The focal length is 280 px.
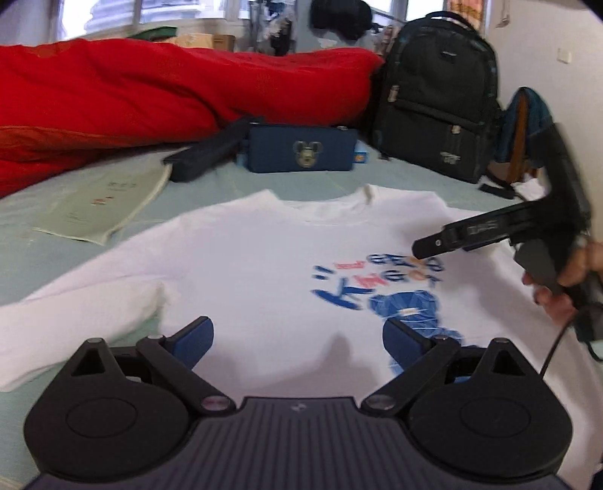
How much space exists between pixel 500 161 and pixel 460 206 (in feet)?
2.993

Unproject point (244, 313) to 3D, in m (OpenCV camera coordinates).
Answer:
(-0.041, 0.045, 0.207)

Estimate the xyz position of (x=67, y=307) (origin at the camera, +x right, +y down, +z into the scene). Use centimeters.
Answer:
(-18.2, 4.2, 16.2)

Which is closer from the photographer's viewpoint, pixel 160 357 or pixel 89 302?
pixel 160 357

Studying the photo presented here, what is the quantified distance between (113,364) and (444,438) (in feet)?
0.299

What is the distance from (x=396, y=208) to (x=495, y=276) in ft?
0.532

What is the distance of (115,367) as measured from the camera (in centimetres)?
6.6

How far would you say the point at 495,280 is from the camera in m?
0.261

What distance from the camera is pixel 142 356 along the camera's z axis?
0.076 meters

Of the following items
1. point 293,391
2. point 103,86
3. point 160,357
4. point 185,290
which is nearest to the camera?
point 160,357

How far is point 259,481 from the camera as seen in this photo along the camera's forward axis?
36 millimetres

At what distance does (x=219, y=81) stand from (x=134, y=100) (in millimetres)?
170

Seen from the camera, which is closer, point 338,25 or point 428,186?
point 428,186

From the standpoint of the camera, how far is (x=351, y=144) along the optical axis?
47.6cm

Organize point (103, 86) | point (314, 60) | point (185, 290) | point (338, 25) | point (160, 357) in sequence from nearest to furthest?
point (160, 357) → point (185, 290) → point (103, 86) → point (314, 60) → point (338, 25)

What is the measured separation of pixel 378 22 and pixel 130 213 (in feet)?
7.194

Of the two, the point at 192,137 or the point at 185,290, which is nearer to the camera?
the point at 185,290

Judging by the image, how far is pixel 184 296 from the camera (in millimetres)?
216

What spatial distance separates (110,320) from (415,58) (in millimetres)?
734

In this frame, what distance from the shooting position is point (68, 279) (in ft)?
0.683

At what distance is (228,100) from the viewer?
0.491 metres

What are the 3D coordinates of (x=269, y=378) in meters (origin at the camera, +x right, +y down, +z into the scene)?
(-0.019, 0.080, 0.168)

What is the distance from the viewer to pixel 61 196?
34.1 centimetres
